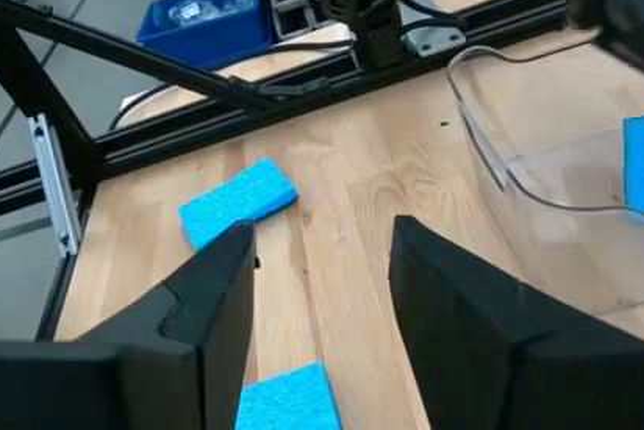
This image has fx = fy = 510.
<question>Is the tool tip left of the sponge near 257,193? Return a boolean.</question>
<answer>false</answer>
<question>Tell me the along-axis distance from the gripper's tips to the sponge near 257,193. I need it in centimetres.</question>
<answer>32.7 cm</answer>
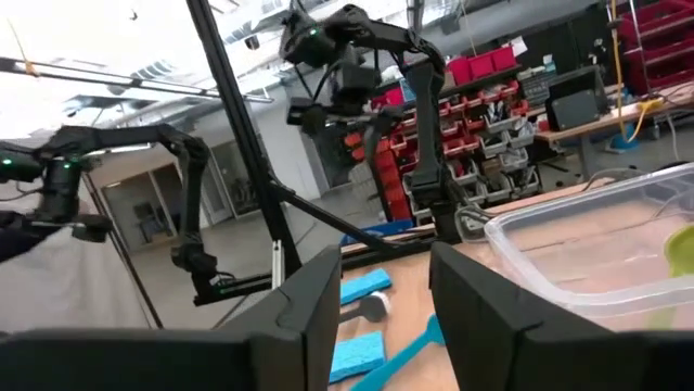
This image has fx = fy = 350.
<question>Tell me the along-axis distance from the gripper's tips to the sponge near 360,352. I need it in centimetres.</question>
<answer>24.8 cm</answer>
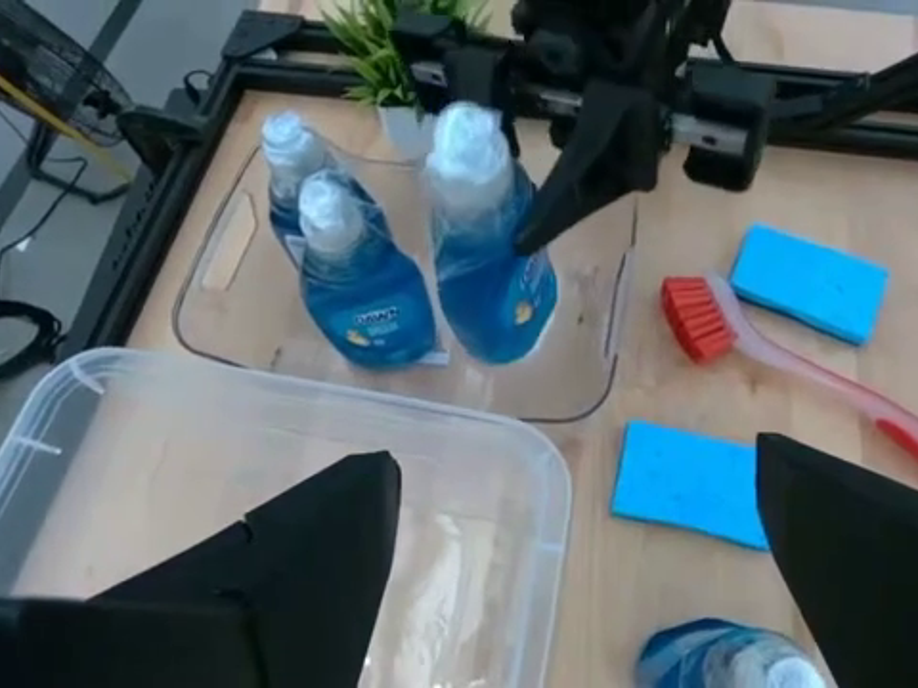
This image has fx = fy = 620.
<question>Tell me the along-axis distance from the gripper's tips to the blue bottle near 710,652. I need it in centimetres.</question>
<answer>10.5 cm</answer>
